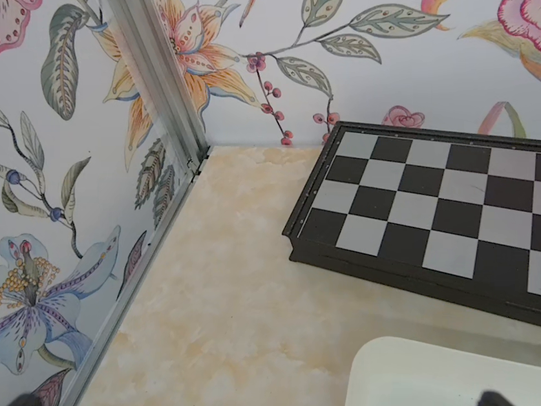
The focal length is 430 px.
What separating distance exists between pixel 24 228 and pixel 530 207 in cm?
42.8

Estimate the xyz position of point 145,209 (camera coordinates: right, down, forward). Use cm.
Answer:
(-15.6, 0.6, 54.0)

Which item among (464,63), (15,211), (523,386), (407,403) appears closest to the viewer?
(523,386)

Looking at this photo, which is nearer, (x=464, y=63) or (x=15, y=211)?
(x=15, y=211)

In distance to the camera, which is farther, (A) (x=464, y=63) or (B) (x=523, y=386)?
(A) (x=464, y=63)

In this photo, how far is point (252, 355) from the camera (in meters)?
0.368

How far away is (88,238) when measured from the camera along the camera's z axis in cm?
45.3

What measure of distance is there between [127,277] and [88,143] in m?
0.159

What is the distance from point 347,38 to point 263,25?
91 mm

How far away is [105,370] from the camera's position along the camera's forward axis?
39.0 cm

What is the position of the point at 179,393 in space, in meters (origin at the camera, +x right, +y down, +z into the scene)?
(-0.074, 0.143, 0.361)

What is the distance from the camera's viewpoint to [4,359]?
37.5 cm

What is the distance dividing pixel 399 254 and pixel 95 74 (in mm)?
341

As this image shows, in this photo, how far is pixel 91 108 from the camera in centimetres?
44.2

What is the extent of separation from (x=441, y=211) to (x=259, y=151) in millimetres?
240

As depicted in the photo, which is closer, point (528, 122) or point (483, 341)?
point (483, 341)

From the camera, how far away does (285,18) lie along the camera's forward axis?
44.7 cm

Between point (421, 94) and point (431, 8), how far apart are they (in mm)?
90

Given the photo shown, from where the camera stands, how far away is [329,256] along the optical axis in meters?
0.389

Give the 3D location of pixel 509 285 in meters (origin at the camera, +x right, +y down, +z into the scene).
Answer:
(0.170, 0.054, 0.320)

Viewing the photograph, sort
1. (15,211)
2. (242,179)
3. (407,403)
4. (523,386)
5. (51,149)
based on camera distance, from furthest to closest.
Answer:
(242,179) → (51,149) → (15,211) → (407,403) → (523,386)

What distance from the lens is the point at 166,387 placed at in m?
0.367

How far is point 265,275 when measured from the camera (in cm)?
41.8
